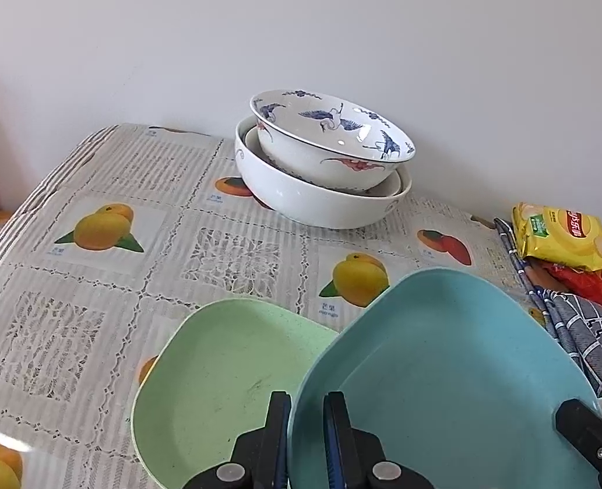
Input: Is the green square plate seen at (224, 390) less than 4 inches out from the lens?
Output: no
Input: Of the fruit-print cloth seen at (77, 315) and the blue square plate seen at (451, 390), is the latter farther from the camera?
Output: no
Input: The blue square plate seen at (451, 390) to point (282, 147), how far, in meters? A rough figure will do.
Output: 0.26 meters
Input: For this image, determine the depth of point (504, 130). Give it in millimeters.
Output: 475 millimeters
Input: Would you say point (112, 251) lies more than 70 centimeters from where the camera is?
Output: no
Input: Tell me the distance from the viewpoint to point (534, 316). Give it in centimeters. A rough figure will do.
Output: 38 centimeters
